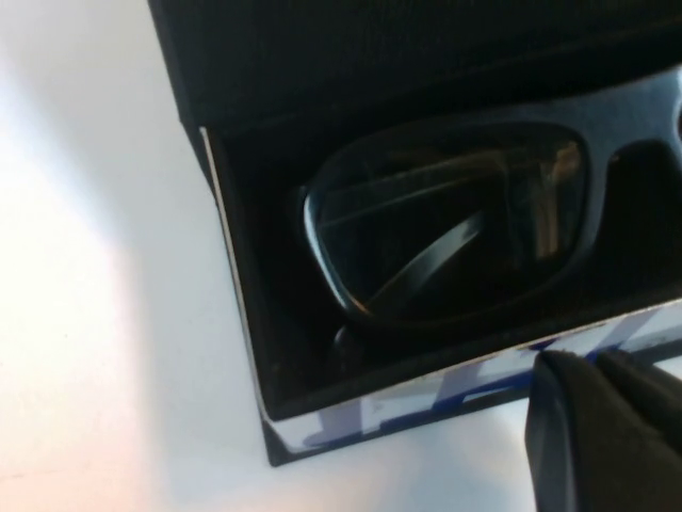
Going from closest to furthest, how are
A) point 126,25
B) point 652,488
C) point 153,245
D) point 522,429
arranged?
point 652,488 → point 522,429 → point 153,245 → point 126,25

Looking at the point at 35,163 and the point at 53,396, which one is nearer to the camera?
the point at 53,396

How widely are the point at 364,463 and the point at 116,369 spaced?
0.065 m

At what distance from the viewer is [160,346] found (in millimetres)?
161

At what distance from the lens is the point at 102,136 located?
18.9cm

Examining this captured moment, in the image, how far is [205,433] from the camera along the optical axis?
15.1 cm

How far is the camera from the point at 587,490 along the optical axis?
0.071 meters

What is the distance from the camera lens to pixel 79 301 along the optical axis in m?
0.168

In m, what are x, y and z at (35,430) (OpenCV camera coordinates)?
(-0.071, 0.039, 0.154)

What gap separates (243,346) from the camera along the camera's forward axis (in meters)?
0.161

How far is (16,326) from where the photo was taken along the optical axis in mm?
166

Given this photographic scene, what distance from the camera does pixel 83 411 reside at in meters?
0.155

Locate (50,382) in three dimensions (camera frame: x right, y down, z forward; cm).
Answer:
(-7.0, 2.9, 15.9)

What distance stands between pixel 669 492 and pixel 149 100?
17.0cm

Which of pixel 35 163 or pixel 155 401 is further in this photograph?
pixel 35 163

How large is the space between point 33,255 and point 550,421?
5.45 inches

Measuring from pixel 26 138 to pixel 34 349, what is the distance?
67mm

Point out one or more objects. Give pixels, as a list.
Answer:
- glasses [458, 230]
